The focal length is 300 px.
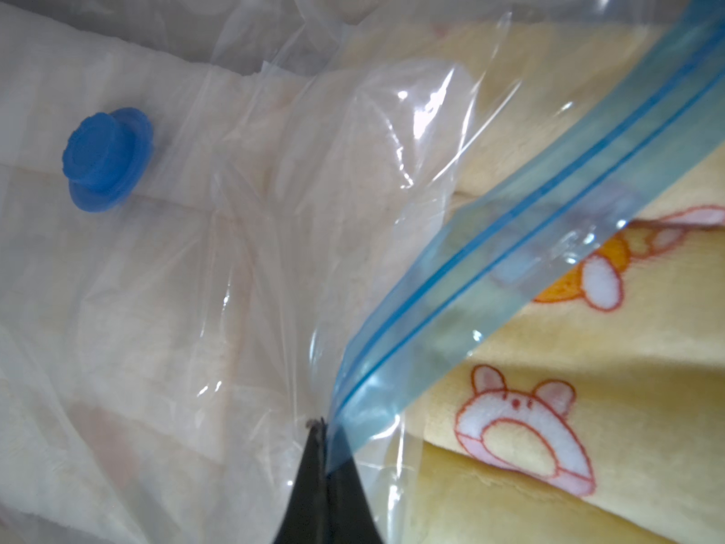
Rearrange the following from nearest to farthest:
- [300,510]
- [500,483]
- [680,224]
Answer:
1. [300,510]
2. [680,224]
3. [500,483]

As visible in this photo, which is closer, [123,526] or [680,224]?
[680,224]

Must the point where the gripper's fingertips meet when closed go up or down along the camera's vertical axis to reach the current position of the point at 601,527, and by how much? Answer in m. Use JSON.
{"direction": "down", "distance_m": 0.045}

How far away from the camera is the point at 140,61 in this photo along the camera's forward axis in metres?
0.166

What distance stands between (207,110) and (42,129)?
109 mm

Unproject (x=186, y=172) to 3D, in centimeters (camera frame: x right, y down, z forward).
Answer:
(-9.8, -5.2, 15.9)

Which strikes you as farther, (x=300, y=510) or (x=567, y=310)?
(x=567, y=310)

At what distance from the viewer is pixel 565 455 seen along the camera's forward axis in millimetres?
130

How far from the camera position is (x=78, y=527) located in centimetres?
16.4

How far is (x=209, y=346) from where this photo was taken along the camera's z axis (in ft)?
0.505

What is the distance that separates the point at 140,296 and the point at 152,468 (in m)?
0.090

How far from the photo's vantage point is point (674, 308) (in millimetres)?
119

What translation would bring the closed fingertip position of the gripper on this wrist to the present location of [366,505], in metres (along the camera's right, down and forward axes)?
(0.010, -0.002, -0.030)

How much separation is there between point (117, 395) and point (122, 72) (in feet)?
0.575

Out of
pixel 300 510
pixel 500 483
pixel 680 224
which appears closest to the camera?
pixel 300 510

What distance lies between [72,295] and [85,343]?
0.029m

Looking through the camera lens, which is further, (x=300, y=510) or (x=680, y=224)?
(x=680, y=224)

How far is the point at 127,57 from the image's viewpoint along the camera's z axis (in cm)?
16.6

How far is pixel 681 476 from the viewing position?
114 mm

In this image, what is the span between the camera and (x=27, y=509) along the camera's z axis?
161 millimetres

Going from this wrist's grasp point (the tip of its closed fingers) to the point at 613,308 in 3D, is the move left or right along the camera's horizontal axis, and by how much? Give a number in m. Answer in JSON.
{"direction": "right", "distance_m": 0.104}

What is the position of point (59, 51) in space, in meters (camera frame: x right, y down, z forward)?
(-0.186, -0.127, 0.165)

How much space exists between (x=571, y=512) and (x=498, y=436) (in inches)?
1.45

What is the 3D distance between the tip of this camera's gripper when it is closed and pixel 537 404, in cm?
9.0

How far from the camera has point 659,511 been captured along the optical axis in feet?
0.387

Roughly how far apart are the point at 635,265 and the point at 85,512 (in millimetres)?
290

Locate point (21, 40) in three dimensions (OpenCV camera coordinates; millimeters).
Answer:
(-211, -134, 164)
